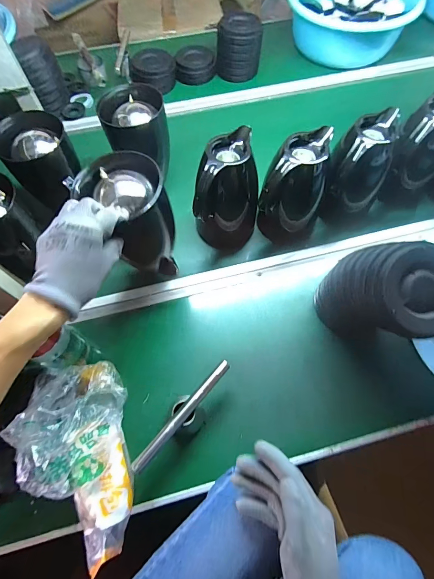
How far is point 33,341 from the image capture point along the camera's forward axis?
333 mm

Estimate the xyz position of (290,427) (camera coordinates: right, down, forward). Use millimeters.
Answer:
(125, 237, 550)

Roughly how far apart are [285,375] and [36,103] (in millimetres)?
886

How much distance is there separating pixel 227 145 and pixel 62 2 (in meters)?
1.382

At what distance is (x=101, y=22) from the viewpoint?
147.1 cm

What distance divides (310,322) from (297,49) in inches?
35.18

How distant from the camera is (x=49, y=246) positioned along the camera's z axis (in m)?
0.360

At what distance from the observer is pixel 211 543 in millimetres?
387

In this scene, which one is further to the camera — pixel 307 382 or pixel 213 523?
pixel 307 382

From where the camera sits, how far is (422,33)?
1077mm

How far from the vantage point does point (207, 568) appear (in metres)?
0.376

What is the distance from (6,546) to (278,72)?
4.329ft

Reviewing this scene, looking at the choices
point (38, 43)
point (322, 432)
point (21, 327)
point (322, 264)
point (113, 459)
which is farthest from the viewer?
point (38, 43)

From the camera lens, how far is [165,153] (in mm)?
707

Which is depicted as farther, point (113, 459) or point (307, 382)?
point (307, 382)

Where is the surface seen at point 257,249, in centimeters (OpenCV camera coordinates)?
(9.9, -9.8, 78.0)

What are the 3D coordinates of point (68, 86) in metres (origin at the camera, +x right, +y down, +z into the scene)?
(-0.436, -0.596, 0.941)

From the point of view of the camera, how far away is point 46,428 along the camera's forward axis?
17.31 inches

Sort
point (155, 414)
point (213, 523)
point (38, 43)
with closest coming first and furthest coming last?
1. point (213, 523)
2. point (155, 414)
3. point (38, 43)

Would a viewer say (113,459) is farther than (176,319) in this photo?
No

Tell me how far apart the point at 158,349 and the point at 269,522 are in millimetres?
364

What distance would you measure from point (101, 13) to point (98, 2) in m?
0.040

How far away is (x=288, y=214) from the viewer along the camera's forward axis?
641 mm
